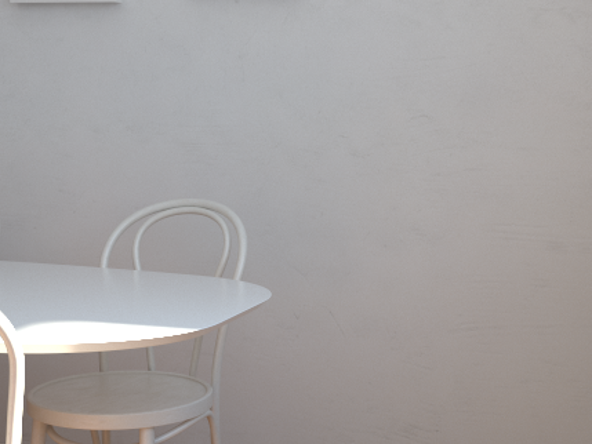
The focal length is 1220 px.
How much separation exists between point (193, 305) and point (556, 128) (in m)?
1.13

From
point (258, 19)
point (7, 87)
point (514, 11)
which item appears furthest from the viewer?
point (7, 87)

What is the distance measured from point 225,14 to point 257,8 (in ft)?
0.29

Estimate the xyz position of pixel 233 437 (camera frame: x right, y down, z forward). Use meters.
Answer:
(-0.17, 0.59, 3.34)

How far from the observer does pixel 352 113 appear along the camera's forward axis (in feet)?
10.3

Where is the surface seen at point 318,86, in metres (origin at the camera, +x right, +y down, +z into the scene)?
(0.06, -0.35, 3.17)

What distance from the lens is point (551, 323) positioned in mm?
3048

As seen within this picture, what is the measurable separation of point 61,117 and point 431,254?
43.1 inches

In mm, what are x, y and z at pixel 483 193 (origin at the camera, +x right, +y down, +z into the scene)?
(474, -71, 3068)

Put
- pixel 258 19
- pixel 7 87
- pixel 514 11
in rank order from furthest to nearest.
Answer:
pixel 7 87, pixel 258 19, pixel 514 11

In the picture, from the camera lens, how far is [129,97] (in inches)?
132

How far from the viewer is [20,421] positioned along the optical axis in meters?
1.93

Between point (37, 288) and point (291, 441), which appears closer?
point (37, 288)

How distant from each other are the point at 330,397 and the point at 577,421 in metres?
0.65

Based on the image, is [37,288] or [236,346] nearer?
[37,288]

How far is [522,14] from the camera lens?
2995 millimetres

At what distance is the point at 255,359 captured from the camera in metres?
3.30

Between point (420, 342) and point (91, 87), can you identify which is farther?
point (91, 87)

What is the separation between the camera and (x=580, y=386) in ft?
9.97

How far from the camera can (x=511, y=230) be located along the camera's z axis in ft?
10.0

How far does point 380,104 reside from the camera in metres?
3.13

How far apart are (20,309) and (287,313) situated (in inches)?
42.8

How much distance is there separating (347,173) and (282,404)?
2.14 feet
